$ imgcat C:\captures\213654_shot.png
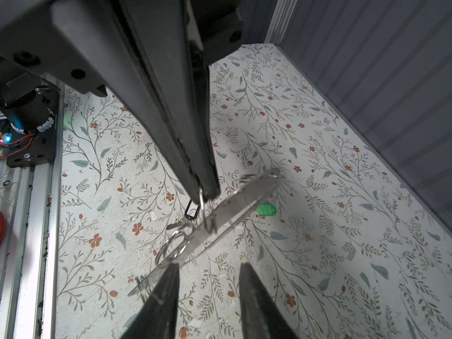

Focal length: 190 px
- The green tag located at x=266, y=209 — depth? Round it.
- 0.38 meters
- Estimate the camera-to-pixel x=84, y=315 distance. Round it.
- 0.24 meters
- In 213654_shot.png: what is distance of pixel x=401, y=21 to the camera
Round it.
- 0.46 meters
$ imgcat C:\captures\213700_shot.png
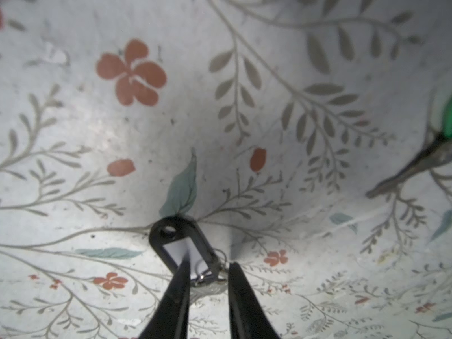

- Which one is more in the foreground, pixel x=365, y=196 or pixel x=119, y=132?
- Pixel x=119, y=132
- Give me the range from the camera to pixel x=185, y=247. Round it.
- 0.09 meters
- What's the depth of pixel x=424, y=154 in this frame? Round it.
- 0.09 meters
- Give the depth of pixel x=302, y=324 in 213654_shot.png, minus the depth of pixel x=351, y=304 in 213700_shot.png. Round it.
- 0.14 meters
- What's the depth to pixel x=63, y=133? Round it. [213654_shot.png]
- 0.37 meters
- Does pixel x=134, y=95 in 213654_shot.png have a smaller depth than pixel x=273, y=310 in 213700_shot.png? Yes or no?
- Yes
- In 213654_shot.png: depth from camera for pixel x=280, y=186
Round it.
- 0.41 meters
